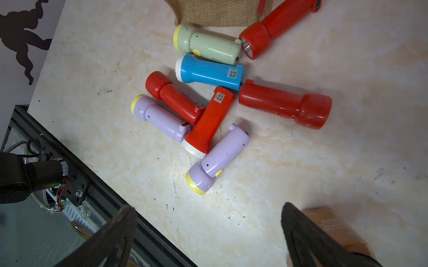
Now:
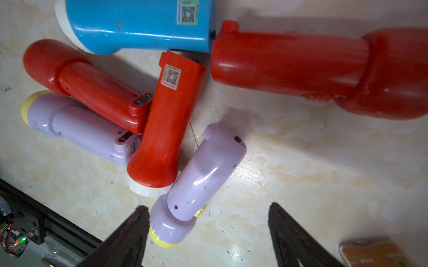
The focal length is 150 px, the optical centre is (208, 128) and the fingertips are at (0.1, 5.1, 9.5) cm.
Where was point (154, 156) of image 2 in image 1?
[202, 133]
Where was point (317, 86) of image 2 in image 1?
[283, 110]
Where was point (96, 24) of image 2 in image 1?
[191, 70]
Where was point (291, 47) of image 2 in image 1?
[275, 94]
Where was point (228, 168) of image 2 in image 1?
[241, 145]
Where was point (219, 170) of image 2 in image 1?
[236, 145]
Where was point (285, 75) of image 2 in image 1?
[271, 104]
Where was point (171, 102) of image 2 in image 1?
[216, 108]
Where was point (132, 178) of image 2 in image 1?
[188, 142]
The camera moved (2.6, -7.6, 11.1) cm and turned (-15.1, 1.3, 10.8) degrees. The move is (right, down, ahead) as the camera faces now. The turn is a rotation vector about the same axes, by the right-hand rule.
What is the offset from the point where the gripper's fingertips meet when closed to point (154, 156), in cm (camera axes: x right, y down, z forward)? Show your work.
Match in image 1: (202, 133)
Lens distortion: small
Without the rotation = (202, 133) rotated by (15.1, -1.3, -10.8) degrees = (196, 94)
Disparity in y = 94 - 156 = -62 px
Pixels from centre = 94 - 128 = -34 px
Depth = (focal length · move down - pixels from centre · move ahead) / disparity = (150 · (-7.6) - (-34) · 11.1) / (-62) = (-1140 - (-377.4)) / (-62) = -762.6 / (-62) = 12.3 cm
Right of the camera ≈ -4.4 cm
Down from the camera ≈ 2.1 cm
From the fingertips = (right, down, depth) - fingertips = (-4.4, 2.1, 12.3) - (0.1, 5.1, 9.5) = (-4.5, -3.0, 2.8) cm
Between the fingers? no
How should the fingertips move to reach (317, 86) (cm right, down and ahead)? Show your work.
Match in image 1: (283, 110)
Lens distortion: small
Without the rotation = (283, 110) rotated by (15.1, -1.3, -10.8) degrees = (276, 53)
Disparity in x = 276 - 317 = -41 px
Pixels from centre = 276 - 208 = 68 px
Depth = (focal length · move right - pixels from centre · move ahead) / disparity = (150 · 2.6 - 68 · 11.1) / (-41) = (390 - 754.8) / (-41) = -364.8 / (-41) = 8.9 cm
Right of the camera ≈ 6.5 cm
Down from the camera ≈ -2.3 cm
From the fingertips = (right, down, depth) - fingertips = (6.5, -2.3, 8.9) - (0.1, 5.1, 9.5) = (6.4, -7.4, -0.6) cm
Between the fingers? no
